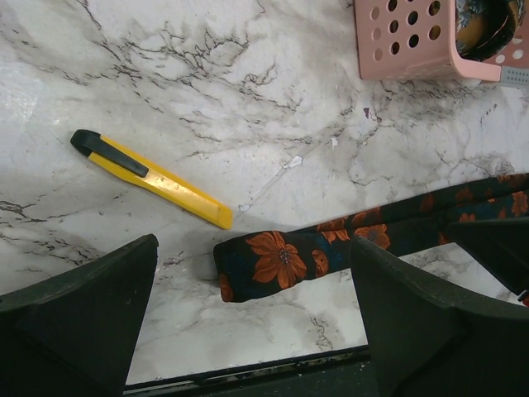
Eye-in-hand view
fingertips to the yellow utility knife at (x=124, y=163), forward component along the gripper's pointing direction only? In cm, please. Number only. 4.5
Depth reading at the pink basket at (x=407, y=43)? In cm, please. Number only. 22.5
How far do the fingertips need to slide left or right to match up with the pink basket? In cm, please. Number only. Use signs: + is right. 10.5
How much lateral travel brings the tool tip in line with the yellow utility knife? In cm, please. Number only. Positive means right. -6.9
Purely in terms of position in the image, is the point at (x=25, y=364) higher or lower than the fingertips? lower
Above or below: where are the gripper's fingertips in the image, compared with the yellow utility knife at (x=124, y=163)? below
